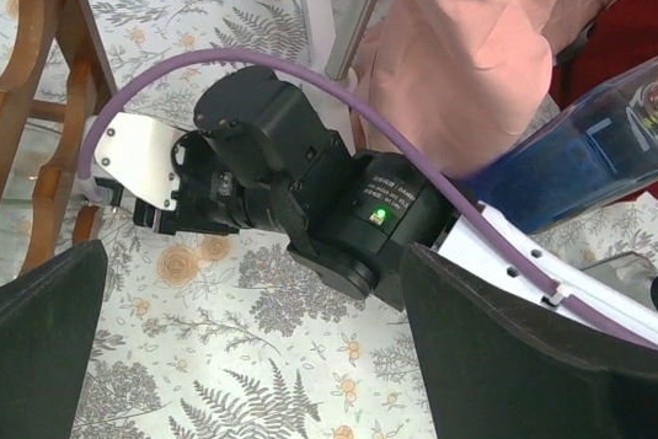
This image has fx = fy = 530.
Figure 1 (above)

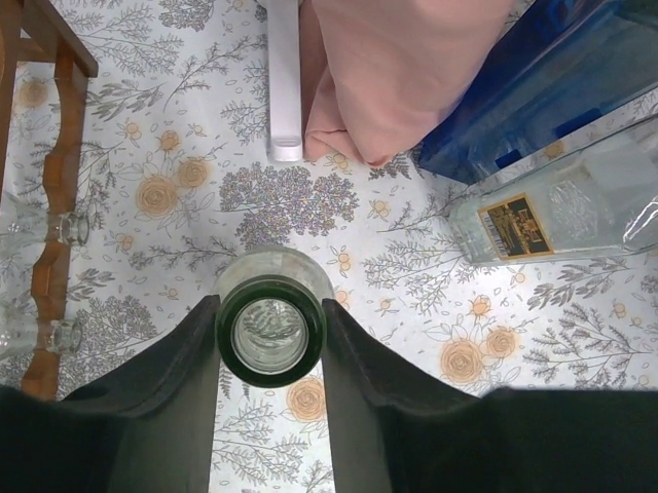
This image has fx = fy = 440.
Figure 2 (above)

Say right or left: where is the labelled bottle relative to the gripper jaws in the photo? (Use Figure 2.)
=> right
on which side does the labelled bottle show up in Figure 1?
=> right
